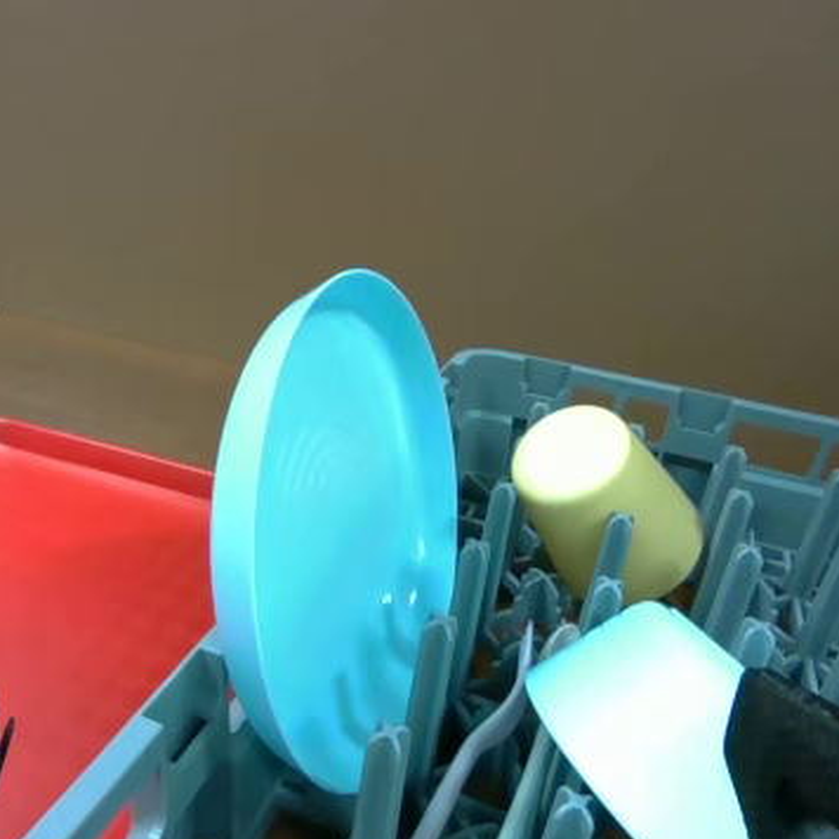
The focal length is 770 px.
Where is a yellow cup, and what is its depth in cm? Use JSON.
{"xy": [590, 474], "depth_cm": 33.2}
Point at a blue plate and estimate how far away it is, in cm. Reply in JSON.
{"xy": [333, 507], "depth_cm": 30.1}
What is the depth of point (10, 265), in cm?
75.6
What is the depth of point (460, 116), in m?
0.56
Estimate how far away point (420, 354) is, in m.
0.33
